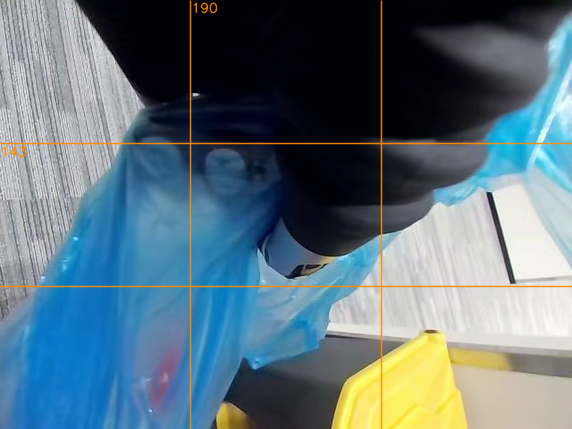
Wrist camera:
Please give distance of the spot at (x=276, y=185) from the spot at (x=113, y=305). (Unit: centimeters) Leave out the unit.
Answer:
7.5
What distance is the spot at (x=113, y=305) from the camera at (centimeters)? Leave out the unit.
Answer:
10.0
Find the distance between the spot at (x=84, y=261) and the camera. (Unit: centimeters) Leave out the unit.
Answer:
10.2
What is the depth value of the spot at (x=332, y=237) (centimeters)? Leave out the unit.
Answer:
8.7
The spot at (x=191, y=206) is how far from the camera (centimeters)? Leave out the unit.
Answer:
10.1
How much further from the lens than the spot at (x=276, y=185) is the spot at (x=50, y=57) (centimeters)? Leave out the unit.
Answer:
44.8
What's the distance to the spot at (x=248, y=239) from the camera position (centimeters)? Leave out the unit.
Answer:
10.5
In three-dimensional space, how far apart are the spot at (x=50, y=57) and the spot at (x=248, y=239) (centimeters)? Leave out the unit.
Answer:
74.1
